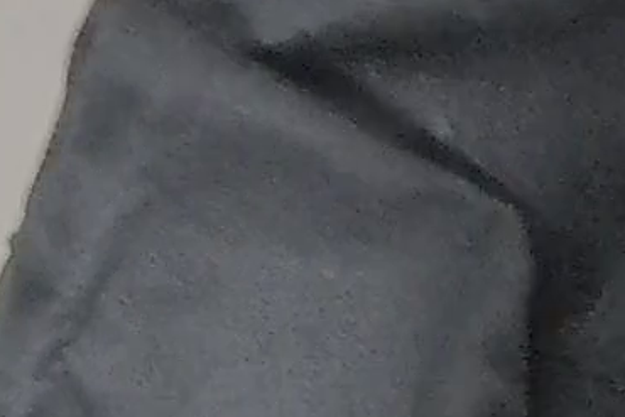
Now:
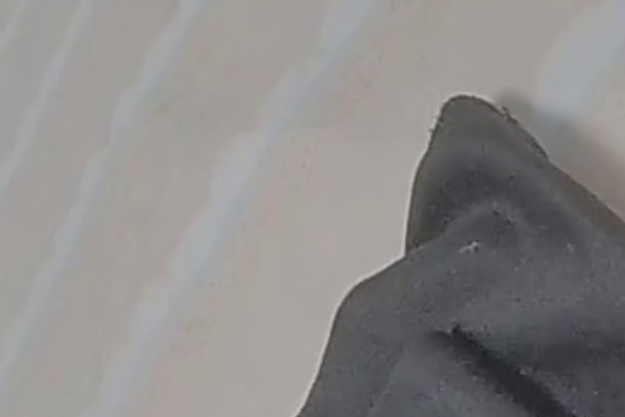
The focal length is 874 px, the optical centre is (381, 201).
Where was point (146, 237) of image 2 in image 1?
out of view
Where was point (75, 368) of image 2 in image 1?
out of view
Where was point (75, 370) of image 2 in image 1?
out of view
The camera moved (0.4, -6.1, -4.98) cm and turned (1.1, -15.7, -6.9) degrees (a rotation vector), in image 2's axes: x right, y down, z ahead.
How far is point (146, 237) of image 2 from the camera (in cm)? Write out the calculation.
Match in image 1: out of view, so can't triangulate
Estimated depth ~ 28.6 cm
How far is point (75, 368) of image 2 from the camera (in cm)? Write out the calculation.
Match in image 1: out of view, so can't triangulate
Estimated depth ~ 30.2 cm
